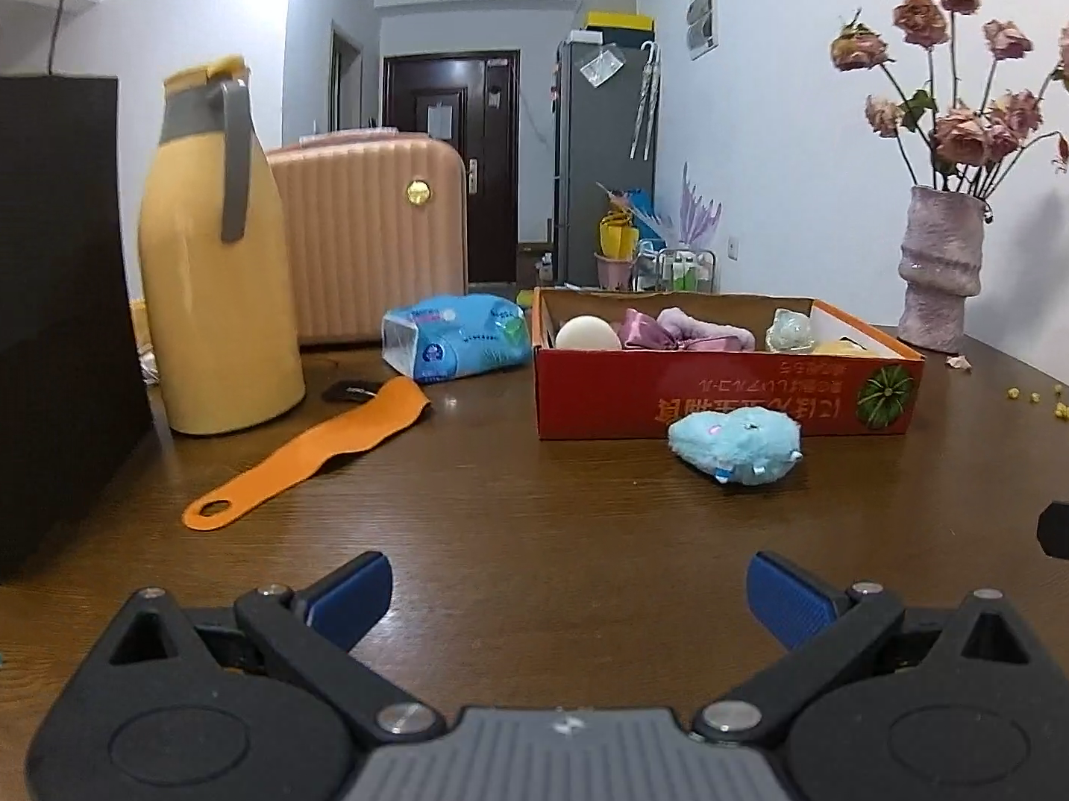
Input: If someone accidentally deleted half the image and the part of the red cardboard box at 724,388 survived, which half went, left or right?
Output: left
Input: Is it correct to say that the white ball at 588,334 sits farther from the camera than the fluffy light-blue plush toy at 735,444?
Output: yes
Input: If someone accidentally deleted half the image and the fluffy light-blue plush toy at 735,444 survived, which half went, right or left?
Output: left
Input: Is a rightward sweep from the image centre the one that risks meeting the red cardboard box at 724,388?
Output: yes
